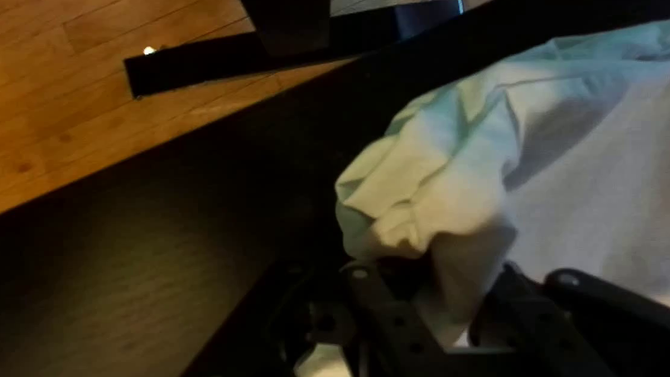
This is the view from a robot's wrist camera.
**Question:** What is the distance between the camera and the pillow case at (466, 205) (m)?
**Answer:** 0.128 m

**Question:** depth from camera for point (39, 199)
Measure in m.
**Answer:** 0.220 m

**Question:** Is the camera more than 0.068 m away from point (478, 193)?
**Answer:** Yes

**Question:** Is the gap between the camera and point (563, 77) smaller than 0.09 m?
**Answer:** No

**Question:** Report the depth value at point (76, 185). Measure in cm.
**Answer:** 21.9 cm

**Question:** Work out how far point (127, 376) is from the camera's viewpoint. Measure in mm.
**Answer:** 221 mm

